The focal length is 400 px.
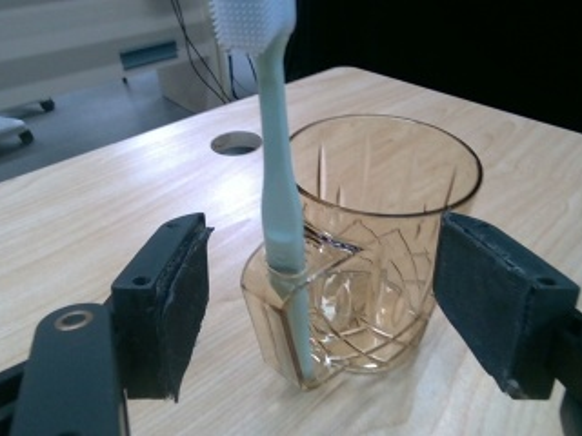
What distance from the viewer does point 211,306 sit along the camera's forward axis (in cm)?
22.6

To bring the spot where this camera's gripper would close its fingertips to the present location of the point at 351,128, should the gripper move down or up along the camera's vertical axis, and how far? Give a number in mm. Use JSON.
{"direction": "up", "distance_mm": 49}

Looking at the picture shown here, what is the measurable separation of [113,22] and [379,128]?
1.38m

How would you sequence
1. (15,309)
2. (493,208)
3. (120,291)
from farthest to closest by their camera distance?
1. (493,208)
2. (15,309)
3. (120,291)

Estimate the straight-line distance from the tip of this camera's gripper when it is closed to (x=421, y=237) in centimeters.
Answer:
4.2

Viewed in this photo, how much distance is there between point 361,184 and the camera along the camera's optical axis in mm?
200

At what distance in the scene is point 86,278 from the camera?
0.797 feet

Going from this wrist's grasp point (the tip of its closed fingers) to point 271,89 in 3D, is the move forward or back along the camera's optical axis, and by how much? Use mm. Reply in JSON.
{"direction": "back", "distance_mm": 28}

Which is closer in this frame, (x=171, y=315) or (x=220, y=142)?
(x=171, y=315)

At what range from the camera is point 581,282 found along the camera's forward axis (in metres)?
0.24

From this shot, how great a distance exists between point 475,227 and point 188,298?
0.07 metres

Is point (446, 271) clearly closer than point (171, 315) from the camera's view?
No

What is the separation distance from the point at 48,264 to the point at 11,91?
3.990 feet

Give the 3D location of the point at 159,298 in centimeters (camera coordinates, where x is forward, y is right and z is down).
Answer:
(6.8, -2.3, 1.4)

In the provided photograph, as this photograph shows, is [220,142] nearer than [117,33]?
Yes

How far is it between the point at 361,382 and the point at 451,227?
122 mm

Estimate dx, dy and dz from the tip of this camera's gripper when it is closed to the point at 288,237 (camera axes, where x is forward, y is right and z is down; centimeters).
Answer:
(0.4, -0.7, -0.2)

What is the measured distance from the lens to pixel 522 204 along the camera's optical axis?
29.6cm

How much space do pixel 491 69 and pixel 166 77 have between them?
1.42 meters

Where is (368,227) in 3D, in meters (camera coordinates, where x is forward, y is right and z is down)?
(0.131, 0.025, 0.003)

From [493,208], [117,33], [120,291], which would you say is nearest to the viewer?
[120,291]

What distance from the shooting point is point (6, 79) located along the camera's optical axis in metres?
1.14

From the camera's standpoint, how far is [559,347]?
7.0 cm

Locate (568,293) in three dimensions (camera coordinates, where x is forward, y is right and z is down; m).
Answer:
(0.068, 0.047, 0.013)

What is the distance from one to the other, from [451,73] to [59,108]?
5.882 ft

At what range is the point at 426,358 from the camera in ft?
0.65

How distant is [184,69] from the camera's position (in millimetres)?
1721
